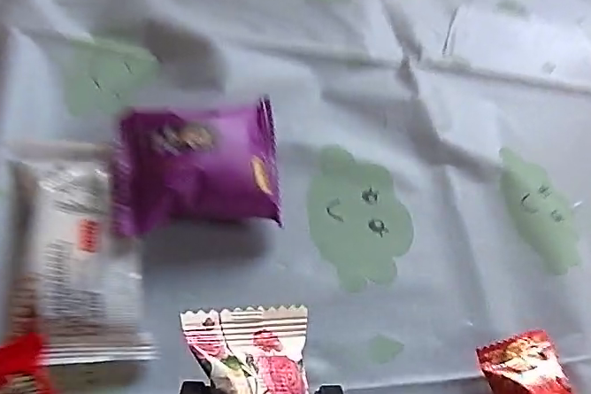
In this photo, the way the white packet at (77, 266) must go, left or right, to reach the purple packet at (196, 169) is right.
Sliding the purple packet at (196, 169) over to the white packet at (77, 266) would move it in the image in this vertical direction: down.
